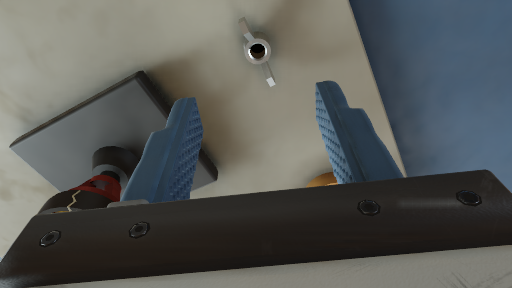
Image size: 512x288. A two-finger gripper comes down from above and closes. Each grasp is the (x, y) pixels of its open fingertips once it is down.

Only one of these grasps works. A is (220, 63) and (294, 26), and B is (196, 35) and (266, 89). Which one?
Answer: A

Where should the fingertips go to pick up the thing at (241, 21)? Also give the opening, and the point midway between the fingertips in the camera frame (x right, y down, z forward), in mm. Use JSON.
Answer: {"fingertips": [[229, 51], [286, 43]], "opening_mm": 41, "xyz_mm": [1, -68, 231]}

